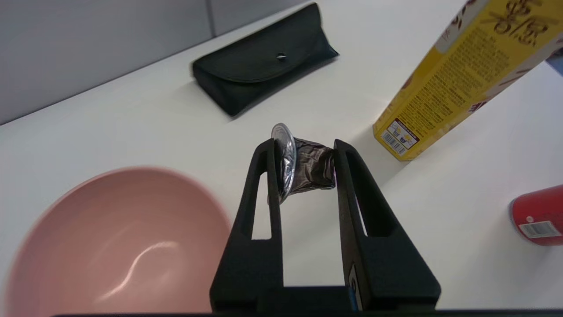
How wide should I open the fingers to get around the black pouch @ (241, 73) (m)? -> 0.074 metres.
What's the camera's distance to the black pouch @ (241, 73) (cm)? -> 31.8 centimetres.
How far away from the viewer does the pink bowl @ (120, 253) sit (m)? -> 0.246 metres.
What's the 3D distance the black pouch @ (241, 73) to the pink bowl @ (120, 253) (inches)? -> 8.5 inches.
